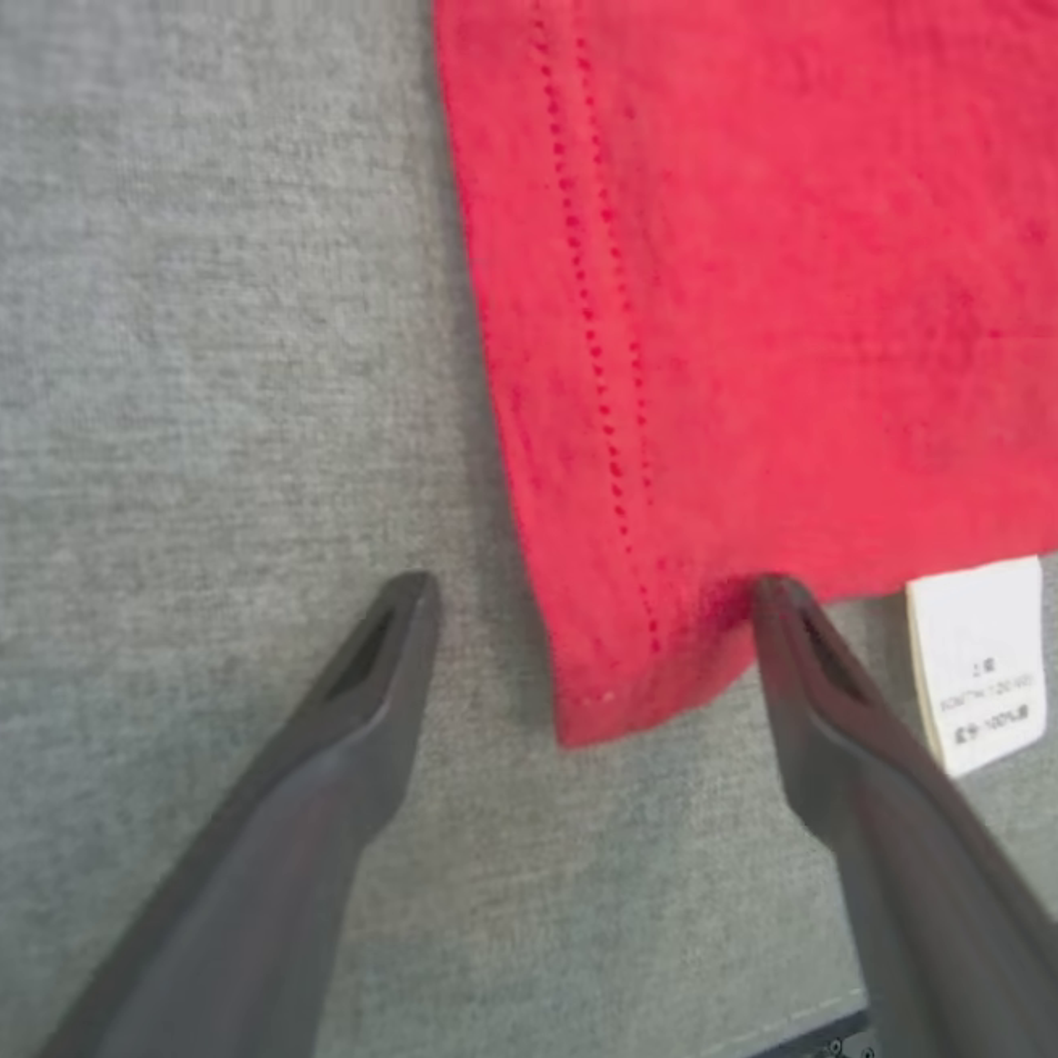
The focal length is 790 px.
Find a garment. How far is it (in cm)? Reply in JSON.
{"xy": [912, 291], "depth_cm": 11.3}
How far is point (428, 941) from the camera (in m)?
0.099
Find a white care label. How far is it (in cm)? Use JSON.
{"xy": [981, 662], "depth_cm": 12.8}
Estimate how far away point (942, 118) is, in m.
0.112
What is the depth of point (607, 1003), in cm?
11.0
